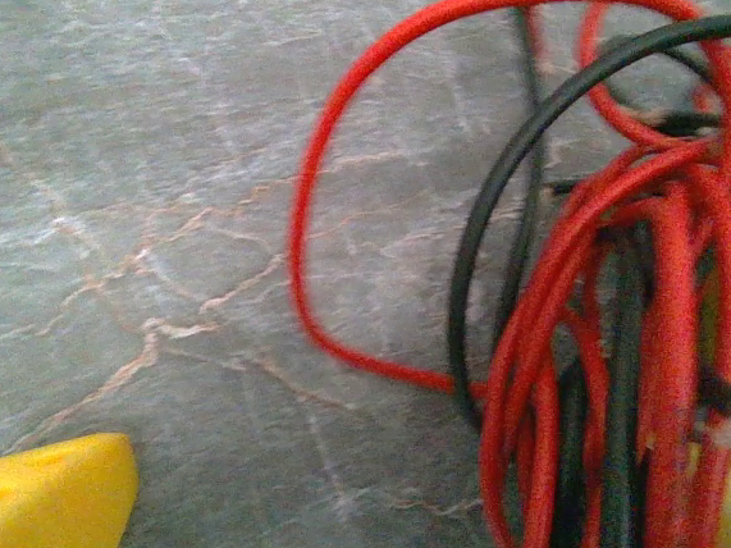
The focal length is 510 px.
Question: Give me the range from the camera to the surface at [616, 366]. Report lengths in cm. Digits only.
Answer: 7.8

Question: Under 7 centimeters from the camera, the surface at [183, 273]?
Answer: No.

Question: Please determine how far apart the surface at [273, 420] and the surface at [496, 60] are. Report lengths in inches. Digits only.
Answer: 4.1

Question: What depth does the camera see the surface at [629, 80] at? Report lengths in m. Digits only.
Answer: 0.137

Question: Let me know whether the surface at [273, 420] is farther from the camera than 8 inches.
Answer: No.

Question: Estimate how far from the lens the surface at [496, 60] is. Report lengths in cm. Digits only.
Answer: 12.9

